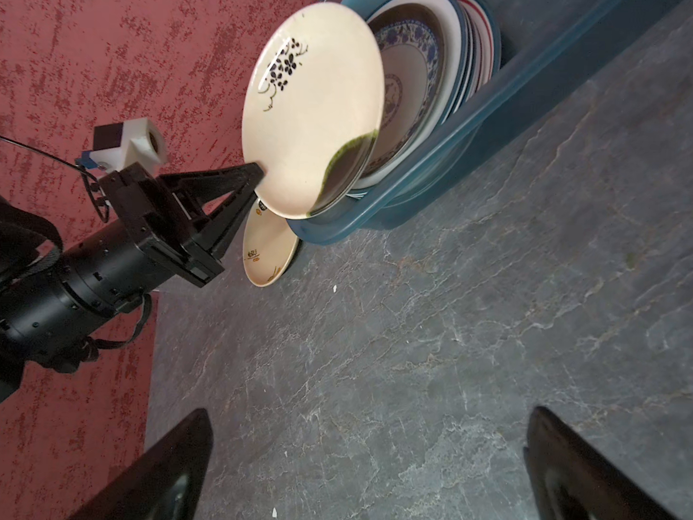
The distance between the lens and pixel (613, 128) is 19 centimetres.
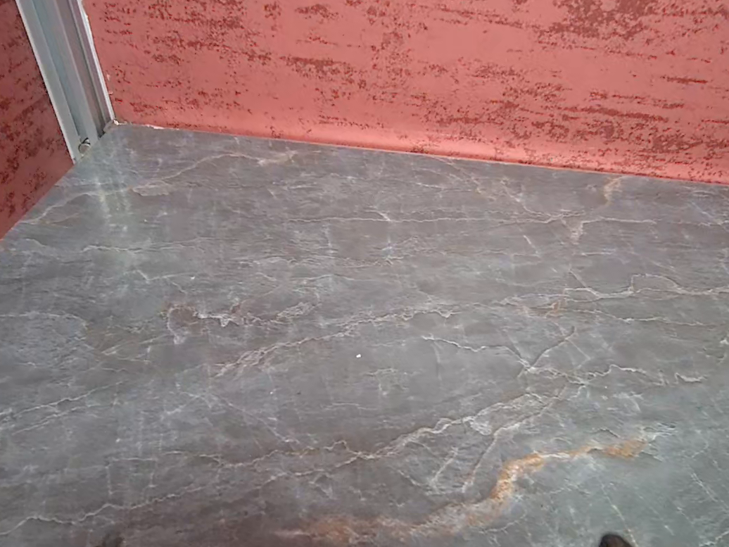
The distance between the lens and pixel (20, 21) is 38 centimetres.
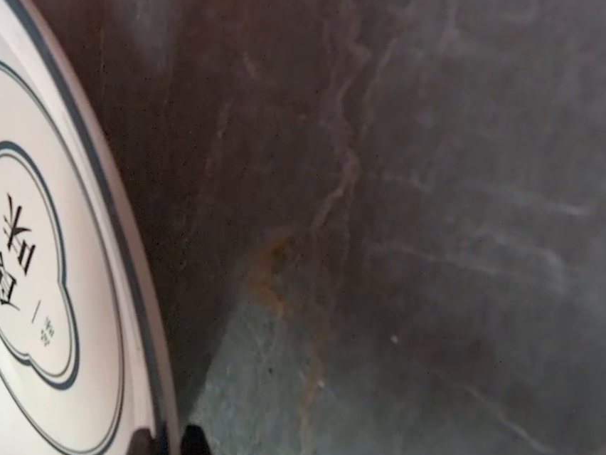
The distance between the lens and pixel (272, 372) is 12 centimetres.
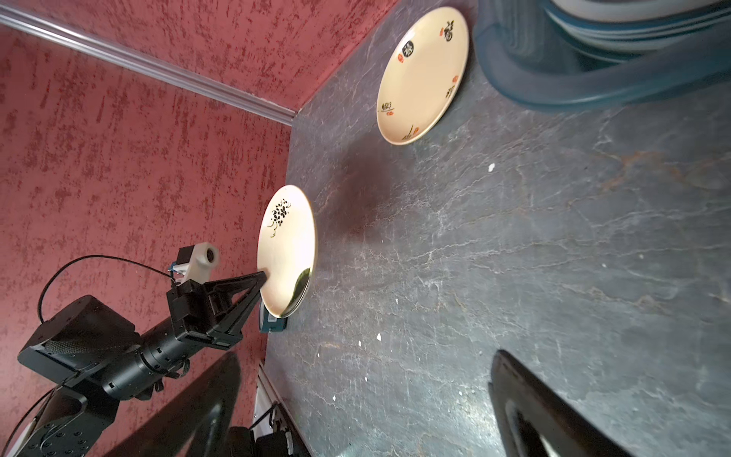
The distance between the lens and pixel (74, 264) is 58 centimetres.
